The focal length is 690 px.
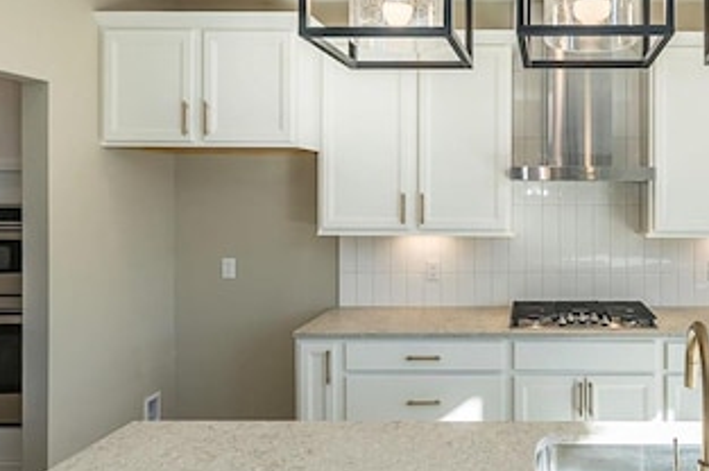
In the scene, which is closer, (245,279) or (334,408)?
(334,408)

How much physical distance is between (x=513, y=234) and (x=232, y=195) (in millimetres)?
1646

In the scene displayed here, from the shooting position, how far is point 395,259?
12.7 ft

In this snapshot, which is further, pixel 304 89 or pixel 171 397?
pixel 171 397

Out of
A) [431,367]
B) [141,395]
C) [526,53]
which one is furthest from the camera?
[141,395]

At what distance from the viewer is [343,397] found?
10.8 ft

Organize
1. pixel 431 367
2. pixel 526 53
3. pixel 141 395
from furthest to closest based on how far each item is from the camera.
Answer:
pixel 141 395 > pixel 431 367 > pixel 526 53

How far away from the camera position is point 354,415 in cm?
326

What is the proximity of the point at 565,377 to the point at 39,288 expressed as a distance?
234 centimetres

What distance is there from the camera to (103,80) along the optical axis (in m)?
3.58

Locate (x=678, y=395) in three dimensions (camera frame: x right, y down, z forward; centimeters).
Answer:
(150, 74, 298)

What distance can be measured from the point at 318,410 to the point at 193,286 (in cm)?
125

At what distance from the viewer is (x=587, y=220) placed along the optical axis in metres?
3.62

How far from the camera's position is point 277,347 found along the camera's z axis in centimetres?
405

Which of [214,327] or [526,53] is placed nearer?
[526,53]

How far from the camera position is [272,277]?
4.03 metres

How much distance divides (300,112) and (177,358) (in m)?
1.66

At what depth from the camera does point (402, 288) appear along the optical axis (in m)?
3.85

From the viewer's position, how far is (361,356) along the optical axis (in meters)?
3.26

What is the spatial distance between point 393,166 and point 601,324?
51.1 inches

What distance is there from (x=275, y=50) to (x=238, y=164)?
2.73ft

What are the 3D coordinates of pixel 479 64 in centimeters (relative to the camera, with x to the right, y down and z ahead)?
(63, -86, 336)

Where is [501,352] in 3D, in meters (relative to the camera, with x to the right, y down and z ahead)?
(0.69, 0.54, 3.12)
